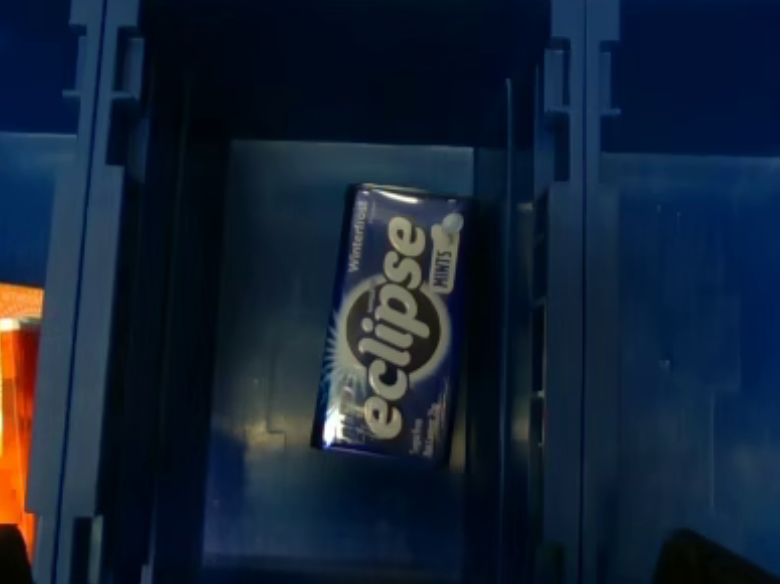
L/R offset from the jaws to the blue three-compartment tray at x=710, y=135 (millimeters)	right 105
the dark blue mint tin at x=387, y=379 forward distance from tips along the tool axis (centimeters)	8.2
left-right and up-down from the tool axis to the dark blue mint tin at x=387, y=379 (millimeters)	right 10; down 26
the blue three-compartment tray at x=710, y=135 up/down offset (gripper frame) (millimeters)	up 31
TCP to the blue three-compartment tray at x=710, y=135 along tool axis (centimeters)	12.7
